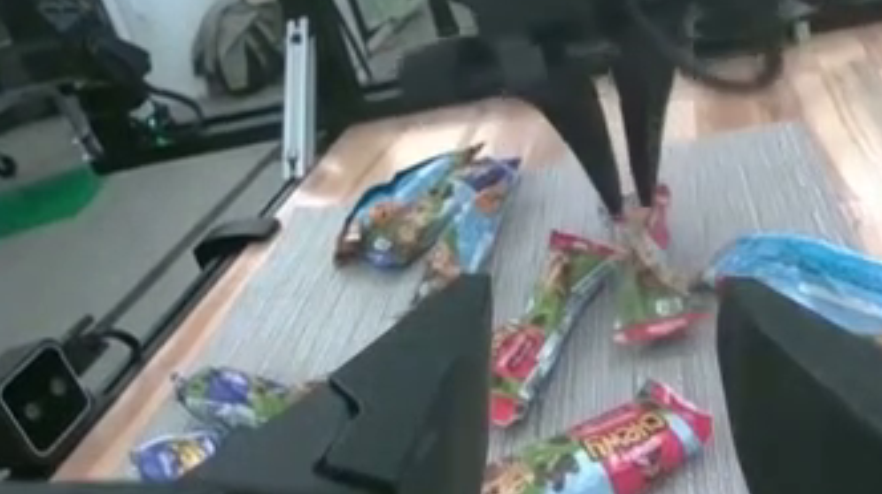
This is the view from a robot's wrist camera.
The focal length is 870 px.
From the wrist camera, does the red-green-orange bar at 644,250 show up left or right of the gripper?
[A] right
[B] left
[A] right

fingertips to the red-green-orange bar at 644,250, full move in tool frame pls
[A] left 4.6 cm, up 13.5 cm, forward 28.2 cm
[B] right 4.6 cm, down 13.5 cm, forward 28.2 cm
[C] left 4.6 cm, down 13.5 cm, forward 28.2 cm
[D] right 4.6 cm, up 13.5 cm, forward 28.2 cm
[B] right 4.6 cm, down 13.5 cm, forward 28.2 cm

